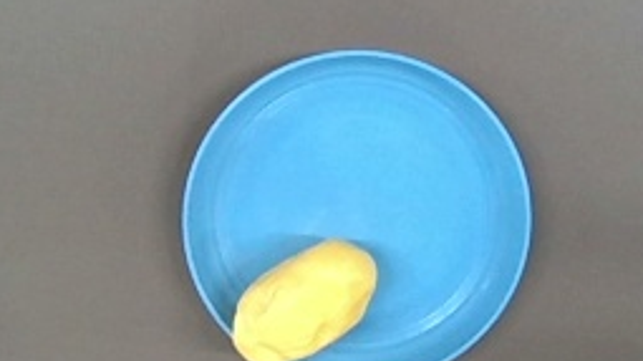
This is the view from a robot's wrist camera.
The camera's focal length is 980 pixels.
object width the potato (cm):
5
the potato len (cm):
9
distance from the potato seen at (306, 304) to the blue plate seen at (374, 152) (cm):
10
